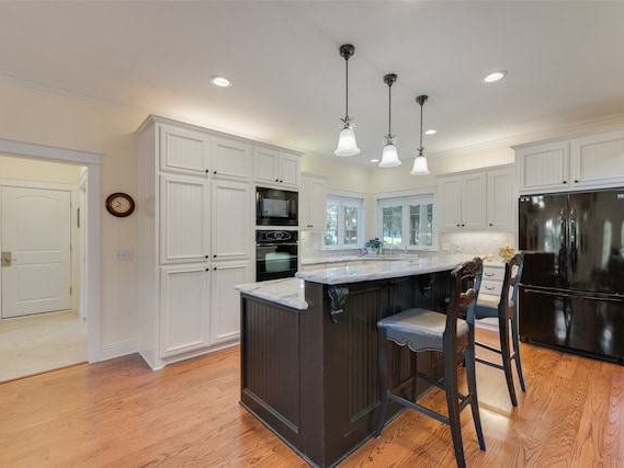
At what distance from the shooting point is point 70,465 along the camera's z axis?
170 centimetres

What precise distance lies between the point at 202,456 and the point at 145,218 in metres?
2.30

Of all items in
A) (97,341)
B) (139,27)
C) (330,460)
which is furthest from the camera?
(97,341)

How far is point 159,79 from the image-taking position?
272 centimetres

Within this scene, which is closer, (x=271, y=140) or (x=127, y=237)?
(x=127, y=237)

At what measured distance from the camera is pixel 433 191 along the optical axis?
5.21 metres

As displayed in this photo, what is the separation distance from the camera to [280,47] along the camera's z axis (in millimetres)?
2277

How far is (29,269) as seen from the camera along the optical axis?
15.2 feet

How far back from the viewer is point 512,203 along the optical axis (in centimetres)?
413

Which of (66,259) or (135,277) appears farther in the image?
(66,259)

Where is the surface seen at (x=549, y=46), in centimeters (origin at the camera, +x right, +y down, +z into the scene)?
(174, -138, 227)

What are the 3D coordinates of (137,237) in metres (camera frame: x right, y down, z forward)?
(-1.94, 0.04, 3.30)

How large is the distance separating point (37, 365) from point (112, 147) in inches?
91.1

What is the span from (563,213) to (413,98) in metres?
2.07

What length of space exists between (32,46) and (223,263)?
2.35 meters

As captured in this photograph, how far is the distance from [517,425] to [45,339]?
494 cm

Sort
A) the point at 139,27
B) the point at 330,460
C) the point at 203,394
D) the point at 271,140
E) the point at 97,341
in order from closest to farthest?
the point at 330,460, the point at 139,27, the point at 203,394, the point at 97,341, the point at 271,140

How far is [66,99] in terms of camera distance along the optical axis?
9.45 feet

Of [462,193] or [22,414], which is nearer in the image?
[22,414]

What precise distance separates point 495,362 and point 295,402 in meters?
2.36

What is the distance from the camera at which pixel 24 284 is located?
180 inches

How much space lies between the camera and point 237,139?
3437 millimetres

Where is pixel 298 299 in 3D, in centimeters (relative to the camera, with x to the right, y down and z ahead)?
(-8, 39, 178)
